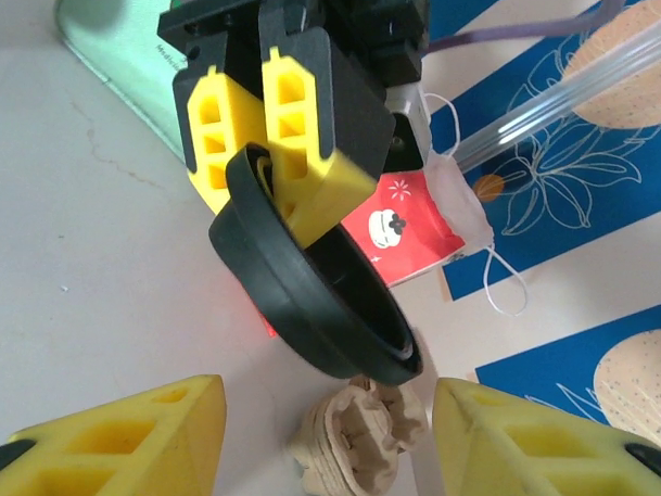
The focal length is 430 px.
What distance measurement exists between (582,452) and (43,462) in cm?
7.9

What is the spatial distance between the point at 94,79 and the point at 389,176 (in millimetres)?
360

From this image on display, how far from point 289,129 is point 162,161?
425mm

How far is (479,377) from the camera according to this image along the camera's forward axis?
0.673 m

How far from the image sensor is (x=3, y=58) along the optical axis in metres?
0.404

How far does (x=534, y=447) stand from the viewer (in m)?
0.073

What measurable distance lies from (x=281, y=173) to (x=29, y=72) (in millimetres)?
428

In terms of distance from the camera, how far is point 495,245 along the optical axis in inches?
29.53

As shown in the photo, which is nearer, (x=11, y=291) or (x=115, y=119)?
(x=11, y=291)

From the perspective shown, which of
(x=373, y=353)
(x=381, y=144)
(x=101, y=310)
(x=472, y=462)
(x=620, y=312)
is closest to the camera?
(x=472, y=462)

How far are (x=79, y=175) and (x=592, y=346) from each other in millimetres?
670

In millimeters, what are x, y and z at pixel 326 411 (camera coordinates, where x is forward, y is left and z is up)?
(428, 4, -164)

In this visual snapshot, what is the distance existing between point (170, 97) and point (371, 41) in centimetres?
39.6

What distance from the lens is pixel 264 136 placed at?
16.4cm

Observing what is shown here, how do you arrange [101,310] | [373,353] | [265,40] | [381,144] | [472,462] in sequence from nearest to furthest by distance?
[472,462] < [373,353] < [265,40] < [381,144] < [101,310]

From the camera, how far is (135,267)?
41.5 cm

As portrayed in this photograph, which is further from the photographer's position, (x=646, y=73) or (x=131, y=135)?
(x=646, y=73)

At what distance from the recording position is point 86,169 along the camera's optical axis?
42.0 centimetres

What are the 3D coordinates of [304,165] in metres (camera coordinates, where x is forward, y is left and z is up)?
(0.142, 0.009, 0.028)

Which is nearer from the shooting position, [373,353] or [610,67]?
[373,353]

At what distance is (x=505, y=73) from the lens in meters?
0.720

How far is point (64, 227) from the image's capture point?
1.226 ft

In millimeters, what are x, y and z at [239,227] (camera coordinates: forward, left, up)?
(119, 25, 6)
